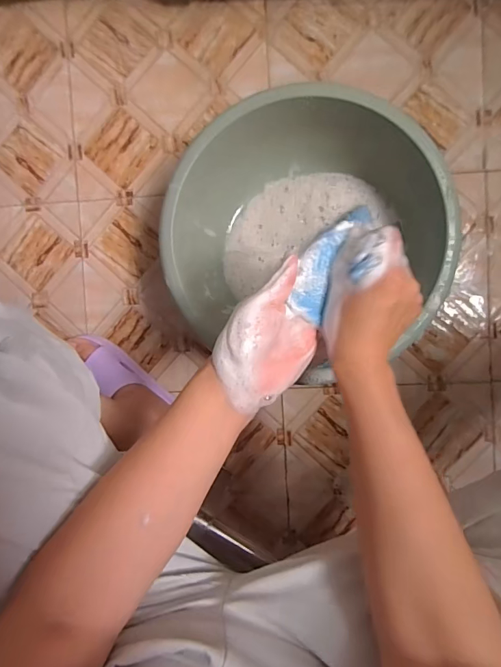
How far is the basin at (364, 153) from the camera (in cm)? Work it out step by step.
Edges: (159, 218), (460, 218)
Actual span ≈ 39.0 cm
Span in the image = 460 − 159 = 301 px
Focal length ≈ 410 px
Depth = focal length × actual span / span in the image = 410 × 39.0 / 301 = 53.1 cm
